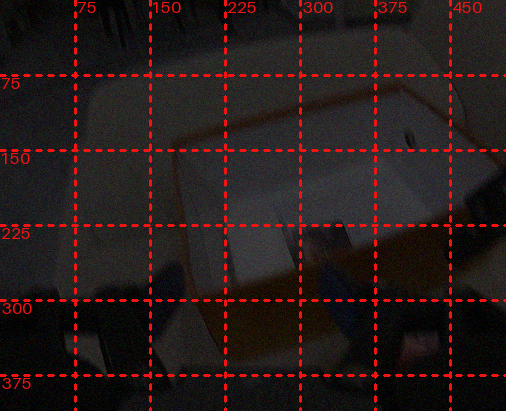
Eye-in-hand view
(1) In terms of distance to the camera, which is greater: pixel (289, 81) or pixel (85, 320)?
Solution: Pixel (289, 81)
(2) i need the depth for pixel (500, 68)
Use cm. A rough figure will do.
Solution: 40cm
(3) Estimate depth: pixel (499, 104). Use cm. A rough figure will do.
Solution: 42cm
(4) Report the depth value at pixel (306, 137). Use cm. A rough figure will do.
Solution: 40cm
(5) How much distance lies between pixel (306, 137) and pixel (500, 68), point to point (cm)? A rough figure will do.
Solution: 31cm
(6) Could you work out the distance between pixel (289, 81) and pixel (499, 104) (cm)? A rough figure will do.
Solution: 31cm
